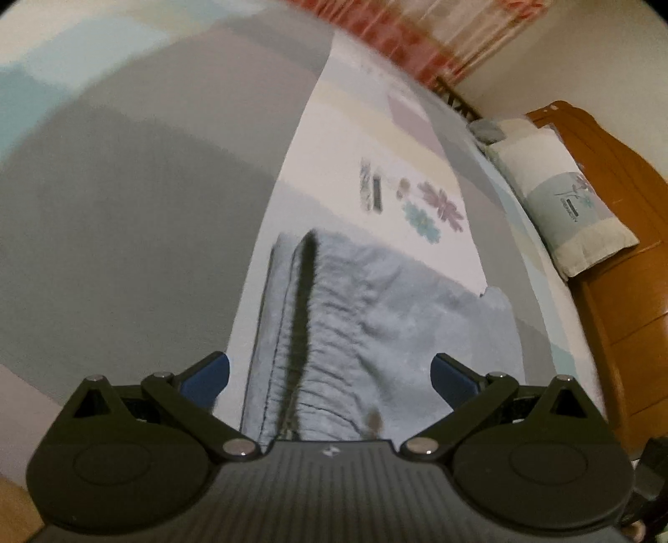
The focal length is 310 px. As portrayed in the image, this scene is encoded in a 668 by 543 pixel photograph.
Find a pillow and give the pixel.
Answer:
(555, 192)

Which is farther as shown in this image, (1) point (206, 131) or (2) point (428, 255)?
(2) point (428, 255)

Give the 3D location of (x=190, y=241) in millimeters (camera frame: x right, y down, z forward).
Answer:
(-96, -28, 197)

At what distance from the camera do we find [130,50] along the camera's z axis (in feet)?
0.825

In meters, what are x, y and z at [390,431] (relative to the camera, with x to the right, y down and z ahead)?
(0.038, 0.095, 0.181)

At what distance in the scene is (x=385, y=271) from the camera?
0.223 metres

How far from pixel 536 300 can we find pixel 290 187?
1.859 ft

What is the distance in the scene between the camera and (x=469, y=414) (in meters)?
0.072

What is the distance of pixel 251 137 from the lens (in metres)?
0.287

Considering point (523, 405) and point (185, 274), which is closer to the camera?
point (523, 405)

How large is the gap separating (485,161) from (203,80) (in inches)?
40.68

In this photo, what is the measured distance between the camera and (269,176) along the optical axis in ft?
0.893

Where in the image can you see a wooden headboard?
(630, 306)

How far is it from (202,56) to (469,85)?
7.960ft

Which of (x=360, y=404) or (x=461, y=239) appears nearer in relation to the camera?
(x=360, y=404)

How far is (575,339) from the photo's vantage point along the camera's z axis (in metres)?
0.660

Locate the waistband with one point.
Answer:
[304, 334]

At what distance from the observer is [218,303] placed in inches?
7.41

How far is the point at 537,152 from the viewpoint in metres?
0.936

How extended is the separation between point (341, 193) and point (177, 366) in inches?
9.54
